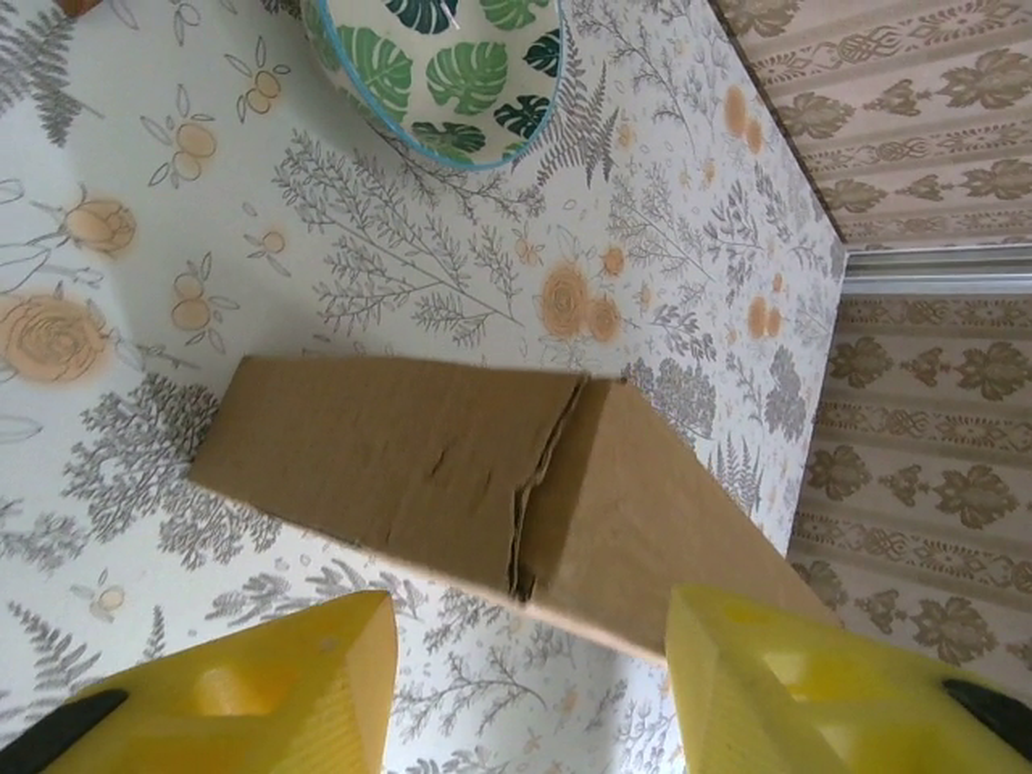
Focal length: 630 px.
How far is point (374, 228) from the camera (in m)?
0.277
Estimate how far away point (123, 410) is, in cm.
21.2
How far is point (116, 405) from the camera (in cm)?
21.0
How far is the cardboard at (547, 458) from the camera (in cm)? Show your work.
Actual span: about 5.1 cm
Opposite edges: (492, 600), (579, 376)
Span in pixels = sqrt((579 - 492)^2 + (600 - 376)^2) = 240 px
Distance from the camera = focal length * actual span / span in pixels = 630 * 5.1 / 240 = 13.4 cm
